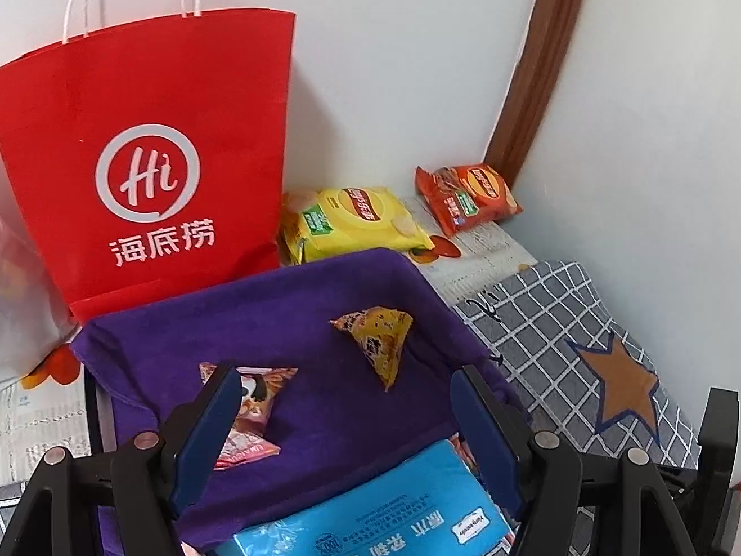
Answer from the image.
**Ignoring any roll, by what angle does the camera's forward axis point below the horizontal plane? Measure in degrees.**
Approximately 41 deg

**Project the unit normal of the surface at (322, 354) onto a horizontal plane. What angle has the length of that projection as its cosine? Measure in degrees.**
Approximately 88 deg

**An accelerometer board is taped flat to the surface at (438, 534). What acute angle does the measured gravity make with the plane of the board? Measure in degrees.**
Approximately 84 deg

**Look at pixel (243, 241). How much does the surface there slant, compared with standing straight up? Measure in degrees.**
Approximately 1 deg

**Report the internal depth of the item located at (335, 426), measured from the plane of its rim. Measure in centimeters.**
Approximately 3.2 cm

